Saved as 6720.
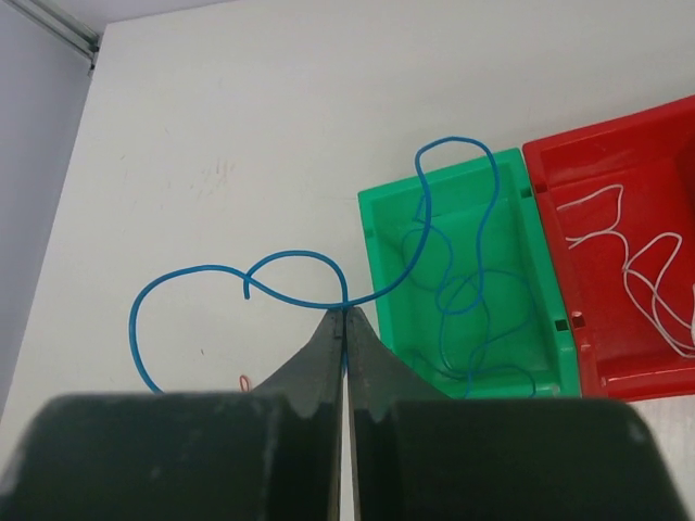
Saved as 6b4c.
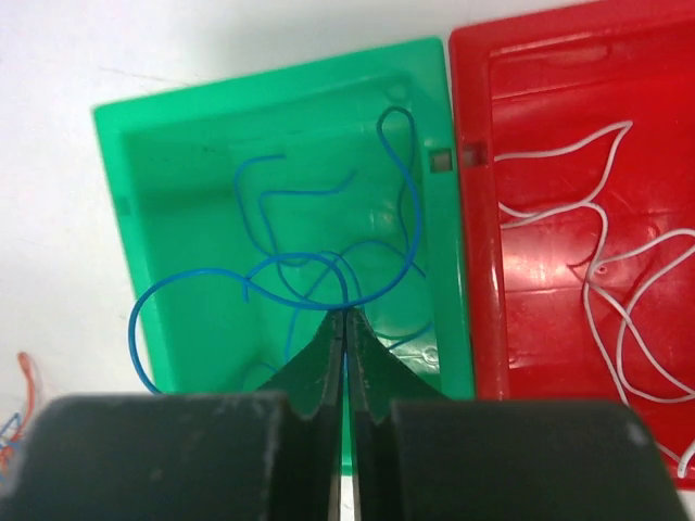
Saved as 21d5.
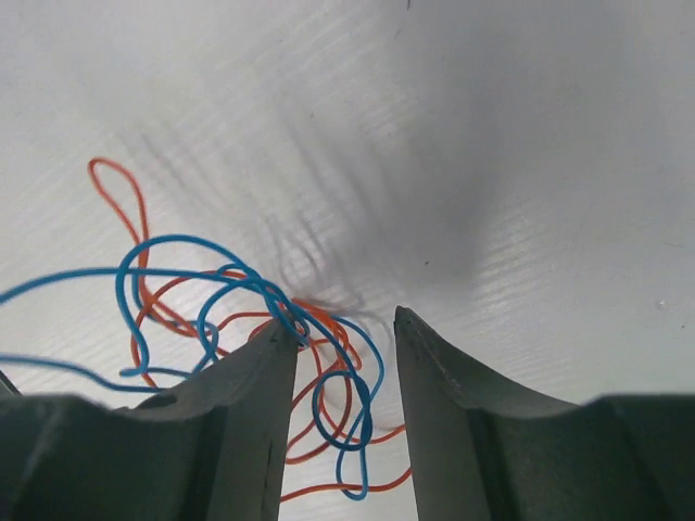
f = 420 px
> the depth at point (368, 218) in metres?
Approx. 0.158 metres.
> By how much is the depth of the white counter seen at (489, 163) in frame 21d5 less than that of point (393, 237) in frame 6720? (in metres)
0.219 metres.
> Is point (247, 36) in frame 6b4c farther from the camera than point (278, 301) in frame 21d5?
Yes.
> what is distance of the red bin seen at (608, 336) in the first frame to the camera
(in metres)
Approx. 0.311 metres.
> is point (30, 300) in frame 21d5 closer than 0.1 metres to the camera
No.
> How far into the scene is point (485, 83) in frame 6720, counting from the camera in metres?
Approx. 0.388 metres.
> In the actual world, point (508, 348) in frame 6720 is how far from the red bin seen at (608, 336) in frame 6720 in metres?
Approx. 0.071 metres.
